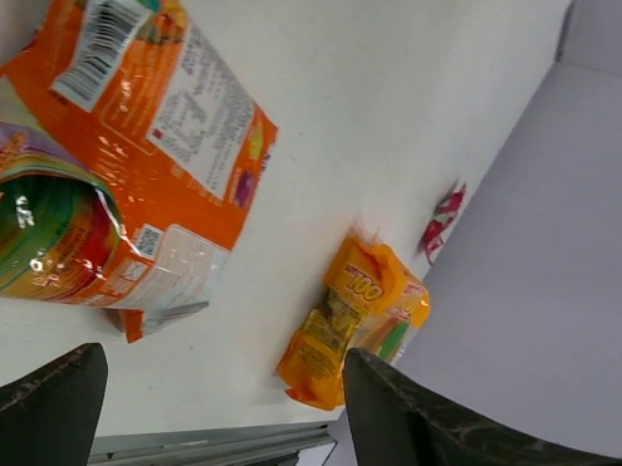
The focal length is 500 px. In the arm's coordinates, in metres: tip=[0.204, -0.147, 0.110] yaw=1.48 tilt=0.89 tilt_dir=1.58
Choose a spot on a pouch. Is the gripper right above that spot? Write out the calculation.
Pouch: pixel (98, 178)
Going straight down, the gripper lands at: (94, 266)
Gap right in the image ≈ 0.009 m
Gap up in the image ≈ 0.032 m
Image right, in the arm's axes = (cos(yaw), sin(yaw)) = (cos(1.48), sin(1.48)) = (0.091, 0.996)
Image up, in the arm's axes = (-sin(yaw), cos(yaw)) = (-0.996, 0.091)
Move = gap right * image right + gap up * image up = 0.009 * (0.091, 0.996) + 0.032 * (-0.996, 0.091) = (-0.031, 0.012) m
New position = tip + move = (0.204, -0.147) + (-0.031, 0.012) = (0.173, -0.135) m
Distance to move = sqrt((-0.031)^2 + 0.012^2) = 0.033 m
Lined up (within 0.02 m)? 0.033 >= 0.02, so no
